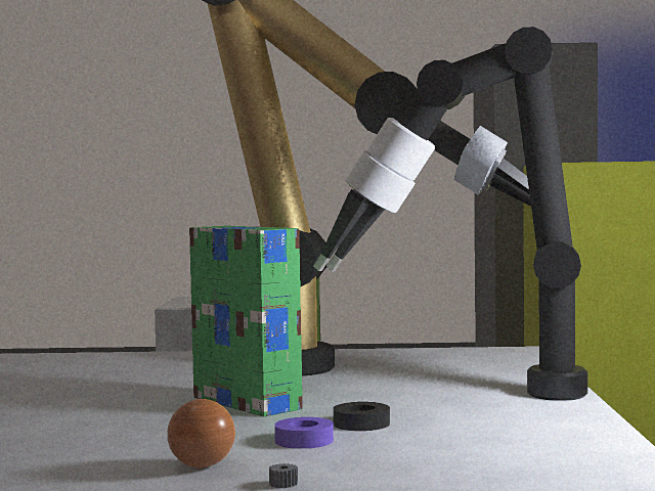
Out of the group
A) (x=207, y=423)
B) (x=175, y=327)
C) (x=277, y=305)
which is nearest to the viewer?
(x=207, y=423)

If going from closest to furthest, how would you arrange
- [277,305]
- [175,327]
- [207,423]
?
[207,423] < [277,305] < [175,327]

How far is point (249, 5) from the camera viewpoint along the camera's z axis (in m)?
1.454

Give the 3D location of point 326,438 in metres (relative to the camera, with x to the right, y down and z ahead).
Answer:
(-0.001, 0.205, 1.064)

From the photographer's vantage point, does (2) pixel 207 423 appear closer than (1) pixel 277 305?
Yes

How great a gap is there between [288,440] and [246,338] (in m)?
0.197

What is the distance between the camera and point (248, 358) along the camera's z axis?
1.219 m

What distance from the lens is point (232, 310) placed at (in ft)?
4.063

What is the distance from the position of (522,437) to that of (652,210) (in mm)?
1228

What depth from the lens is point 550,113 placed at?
1255mm

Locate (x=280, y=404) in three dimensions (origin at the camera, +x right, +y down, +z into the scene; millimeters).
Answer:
(-56, 193, 1215)

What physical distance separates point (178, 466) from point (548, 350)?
0.517 m

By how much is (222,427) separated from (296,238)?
31.8 centimetres

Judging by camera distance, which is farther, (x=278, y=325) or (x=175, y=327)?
(x=175, y=327)

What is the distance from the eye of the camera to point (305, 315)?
147.4 centimetres

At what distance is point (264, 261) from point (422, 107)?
28.9 centimetres

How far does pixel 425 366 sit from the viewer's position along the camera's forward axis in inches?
59.37

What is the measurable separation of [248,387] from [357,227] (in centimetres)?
27.2

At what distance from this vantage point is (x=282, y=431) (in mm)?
1060

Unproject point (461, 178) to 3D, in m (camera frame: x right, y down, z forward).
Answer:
(0.197, -0.099, 1.475)

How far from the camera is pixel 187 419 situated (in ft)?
3.166

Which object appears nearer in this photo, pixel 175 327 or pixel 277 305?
pixel 277 305

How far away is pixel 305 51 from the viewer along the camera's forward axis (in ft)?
4.750
